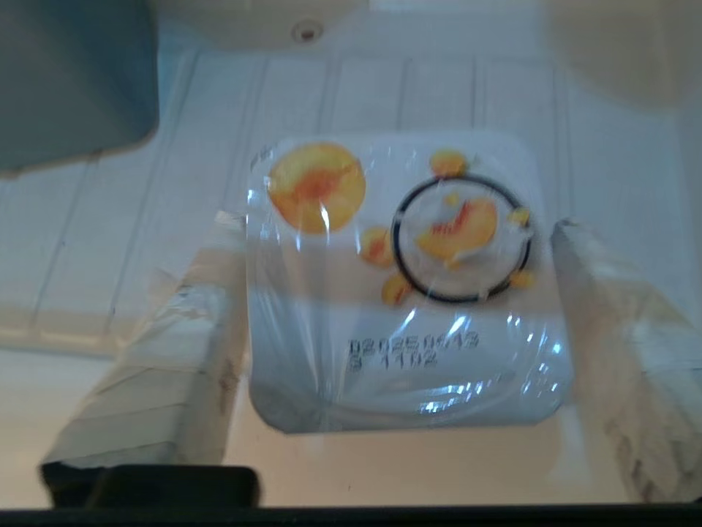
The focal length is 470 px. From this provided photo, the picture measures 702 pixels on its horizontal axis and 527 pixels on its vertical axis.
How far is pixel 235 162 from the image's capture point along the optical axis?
191 millimetres

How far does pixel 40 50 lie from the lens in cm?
15.2

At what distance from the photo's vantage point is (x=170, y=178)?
0.192 m

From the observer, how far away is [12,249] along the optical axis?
190mm

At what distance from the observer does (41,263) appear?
187 millimetres

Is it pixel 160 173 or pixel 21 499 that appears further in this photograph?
pixel 160 173

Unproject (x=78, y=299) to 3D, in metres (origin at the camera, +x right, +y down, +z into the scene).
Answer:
(-0.100, 0.013, 0.179)

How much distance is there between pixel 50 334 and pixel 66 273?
2.3 cm

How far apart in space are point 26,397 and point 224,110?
0.128 metres

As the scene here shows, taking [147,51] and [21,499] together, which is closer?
[21,499]

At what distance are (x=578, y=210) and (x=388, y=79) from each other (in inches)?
3.58

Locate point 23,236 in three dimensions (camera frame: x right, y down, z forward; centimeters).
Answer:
(-12.7, -1.1, 19.1)

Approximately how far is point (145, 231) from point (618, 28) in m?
0.204

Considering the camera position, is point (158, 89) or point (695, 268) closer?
point (695, 268)

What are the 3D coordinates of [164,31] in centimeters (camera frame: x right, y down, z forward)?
(-8.2, -10.2, 21.5)

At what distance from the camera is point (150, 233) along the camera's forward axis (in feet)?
0.607

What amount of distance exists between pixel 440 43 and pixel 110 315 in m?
0.167

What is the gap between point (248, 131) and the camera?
19.5 cm

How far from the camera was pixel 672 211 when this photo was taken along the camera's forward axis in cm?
16.6

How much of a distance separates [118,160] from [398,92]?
0.116 m

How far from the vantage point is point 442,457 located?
0.141m
